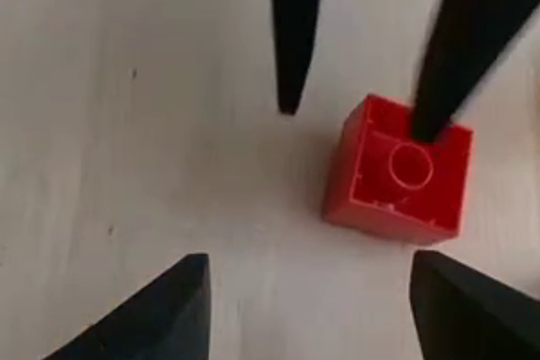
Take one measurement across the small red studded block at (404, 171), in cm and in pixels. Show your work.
Physical size ≈ 3.6 cm
Edge pixels: (333, 157), (466, 183)
Apparent size = √((466 − 333)² + (183 − 157)²) = 136 px
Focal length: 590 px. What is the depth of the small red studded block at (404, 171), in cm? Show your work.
Distance from the camera = focal length × physical size ÷ apparent size = 590 × 3.6 ÷ 136 = 15.6 cm
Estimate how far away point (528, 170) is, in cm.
19.0
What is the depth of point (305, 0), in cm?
10.9
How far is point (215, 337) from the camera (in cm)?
15.4
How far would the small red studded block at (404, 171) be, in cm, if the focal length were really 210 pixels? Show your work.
Distance from the camera = focal length × physical size ÷ apparent size = 210 × 3.6 ÷ 136 = 5.6 cm
